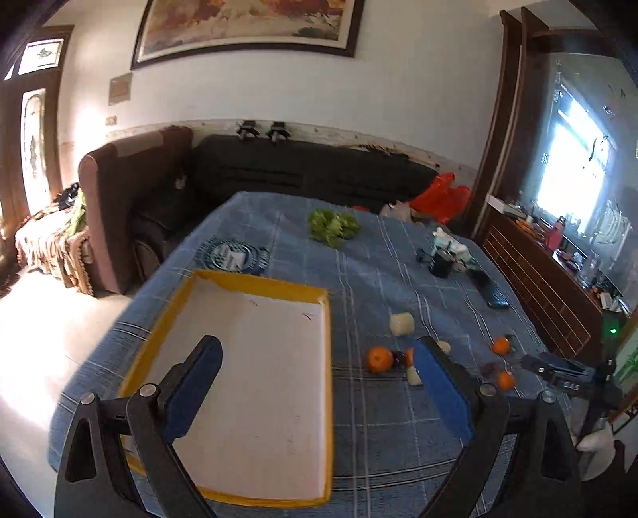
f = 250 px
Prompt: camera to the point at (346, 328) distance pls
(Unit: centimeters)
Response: 38.8 cm.

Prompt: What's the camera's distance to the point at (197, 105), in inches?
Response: 55.6 in.

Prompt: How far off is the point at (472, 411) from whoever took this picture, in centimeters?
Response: 5.5 cm.

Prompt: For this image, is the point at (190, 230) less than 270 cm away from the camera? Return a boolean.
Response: True

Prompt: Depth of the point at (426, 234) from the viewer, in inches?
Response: 29.5 in.

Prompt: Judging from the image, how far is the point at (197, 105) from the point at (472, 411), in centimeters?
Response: 211.5 cm.

